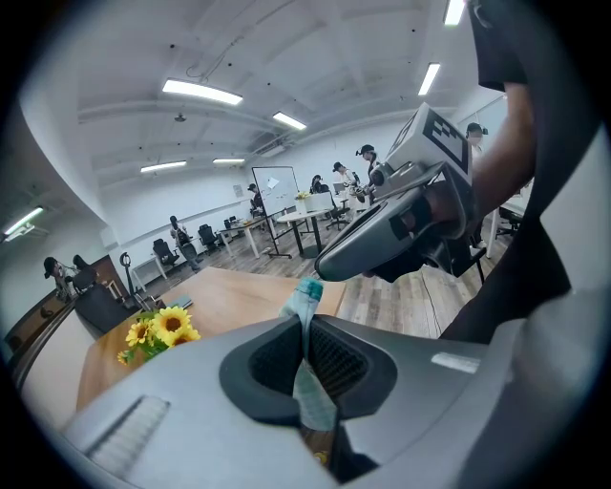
<question>What's the depth to the spot at pixel 213,332, in meters?</question>
<answer>approx. 0.36 m</answer>
<question>What's farther from the viewpoint: the spot at pixel 355,137 or the spot at pixel 404,156?</question>
<answer>the spot at pixel 355,137</answer>
<question>how much farther is the spot at pixel 207,136 compared to the spot at pixel 314,306
In meters, please.</question>
<answer>approx. 2.96 m</answer>
